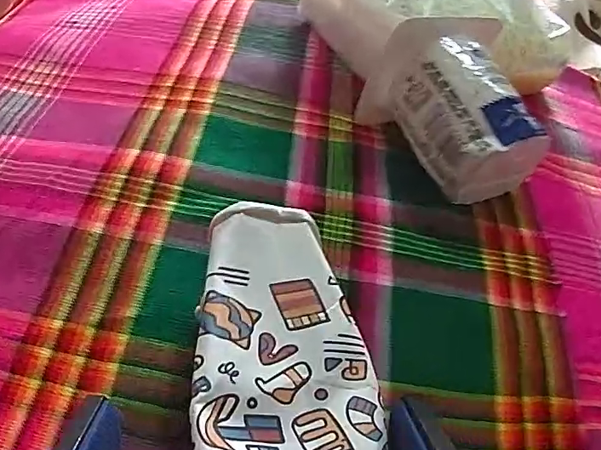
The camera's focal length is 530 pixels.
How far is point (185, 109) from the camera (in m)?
0.213
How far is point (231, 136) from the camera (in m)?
0.205
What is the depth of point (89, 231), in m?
0.166
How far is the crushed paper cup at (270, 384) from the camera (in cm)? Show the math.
Real size ~ 4.1 cm
Endpoints: (191, 384), (380, 384)
Size in pixels = 380 - 191 = 189 px
Distance from the camera = focal length * real size / size in pixels = 530 * 4.1 / 189 = 11.5 cm
